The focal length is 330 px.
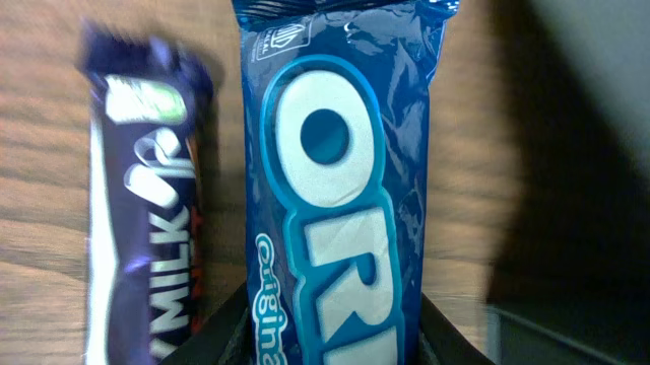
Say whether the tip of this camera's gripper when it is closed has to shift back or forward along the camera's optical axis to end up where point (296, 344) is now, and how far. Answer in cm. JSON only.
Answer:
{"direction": "back", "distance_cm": 3.4}

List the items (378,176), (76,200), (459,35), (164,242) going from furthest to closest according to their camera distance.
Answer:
(459,35), (76,200), (164,242), (378,176)

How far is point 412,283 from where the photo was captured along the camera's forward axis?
0.062 m

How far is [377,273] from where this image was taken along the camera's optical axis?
60 mm

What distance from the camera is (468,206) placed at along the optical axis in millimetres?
124

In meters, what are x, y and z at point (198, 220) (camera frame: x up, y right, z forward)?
(-0.011, -0.037, 0.095)

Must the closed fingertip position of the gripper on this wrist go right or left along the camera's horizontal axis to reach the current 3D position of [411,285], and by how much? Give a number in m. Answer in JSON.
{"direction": "right", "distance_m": 0.017}

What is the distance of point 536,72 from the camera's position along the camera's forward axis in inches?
5.22

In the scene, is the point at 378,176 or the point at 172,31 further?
the point at 172,31

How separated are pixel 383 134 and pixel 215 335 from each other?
0.162 ft

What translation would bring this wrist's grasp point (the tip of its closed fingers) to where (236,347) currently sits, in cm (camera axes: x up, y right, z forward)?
(0.0, -1.8, -2.9)

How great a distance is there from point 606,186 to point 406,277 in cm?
12.2

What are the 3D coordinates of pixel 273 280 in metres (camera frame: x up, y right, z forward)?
(-0.018, -0.010, 0.062)

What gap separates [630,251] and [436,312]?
4.46 inches

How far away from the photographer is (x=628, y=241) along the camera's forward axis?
13.1 centimetres

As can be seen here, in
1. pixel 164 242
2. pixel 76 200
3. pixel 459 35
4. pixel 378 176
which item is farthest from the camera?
pixel 459 35

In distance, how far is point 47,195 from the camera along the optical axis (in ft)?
0.347

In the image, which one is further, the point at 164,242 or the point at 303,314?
the point at 164,242

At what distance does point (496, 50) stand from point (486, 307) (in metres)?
0.100

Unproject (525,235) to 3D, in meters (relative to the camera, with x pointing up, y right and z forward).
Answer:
(-0.020, 0.076, 0.126)

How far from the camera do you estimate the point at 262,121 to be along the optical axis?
6.1cm

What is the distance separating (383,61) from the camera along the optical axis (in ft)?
0.197

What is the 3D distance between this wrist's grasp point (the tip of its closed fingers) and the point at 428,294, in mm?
45

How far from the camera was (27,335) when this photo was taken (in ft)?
0.334

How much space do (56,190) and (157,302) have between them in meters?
0.058

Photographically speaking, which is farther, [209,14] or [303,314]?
[209,14]

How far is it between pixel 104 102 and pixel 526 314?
0.139 m
